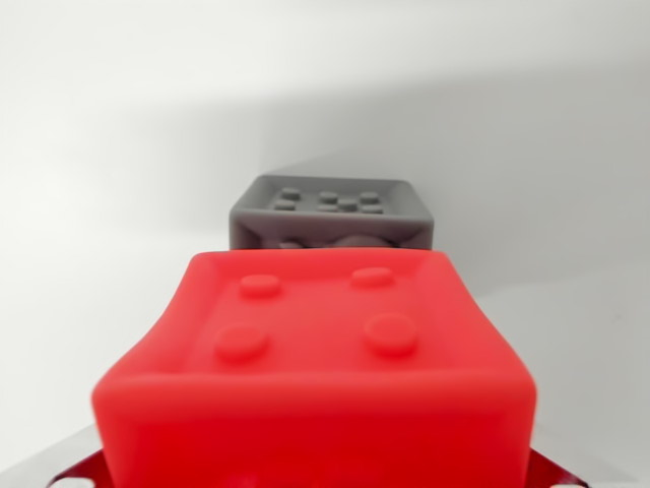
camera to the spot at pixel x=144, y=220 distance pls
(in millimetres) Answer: 189 millimetres.
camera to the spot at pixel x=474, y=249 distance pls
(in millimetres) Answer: 192 millimetres.
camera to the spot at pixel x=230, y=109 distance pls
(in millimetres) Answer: 177 millimetres.
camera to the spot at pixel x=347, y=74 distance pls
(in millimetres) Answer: 174 millimetres.
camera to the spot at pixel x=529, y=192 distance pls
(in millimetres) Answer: 186 millimetres.
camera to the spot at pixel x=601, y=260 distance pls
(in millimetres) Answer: 193 millimetres.
